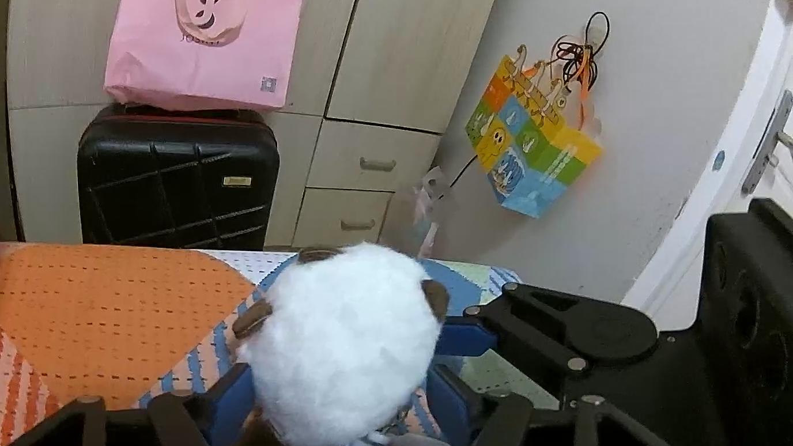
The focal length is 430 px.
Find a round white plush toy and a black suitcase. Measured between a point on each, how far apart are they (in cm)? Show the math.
Round white plush toy: at (344, 343), depth ≈ 13.9 cm
Black suitcase: at (176, 182), depth ≈ 66.2 cm
Offset across the image ≈ 31.5 cm
Depth offset = 66.2 - 13.9 = 52.3 cm
Distance = √(offset across the image² + depth offset²) = √(31.5² + 52.3²) = 61.1 cm
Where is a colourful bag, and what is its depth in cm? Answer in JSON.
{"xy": [533, 146], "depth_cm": 66.4}
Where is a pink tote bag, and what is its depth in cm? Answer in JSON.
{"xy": [205, 43], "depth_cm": 61.9}
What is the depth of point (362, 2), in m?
0.77
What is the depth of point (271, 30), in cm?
64.8
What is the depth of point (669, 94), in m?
0.49
